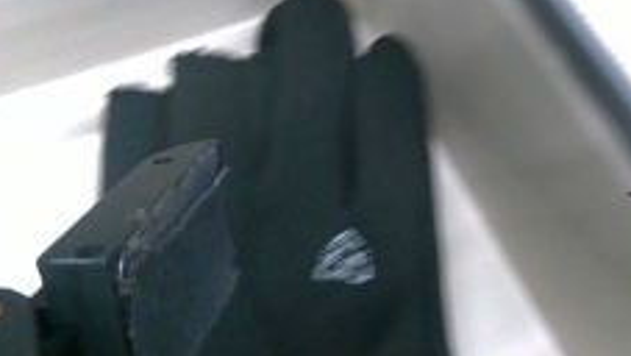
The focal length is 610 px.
The camera is separated from the surface at x=43, y=84 by 24 centimeters.
From the viewpoint of this photo, the surface at x=487, y=148 is 21 centimeters away.
Relative to the camera, the surface at x=496, y=148 sits at a depth of 21 centimeters.
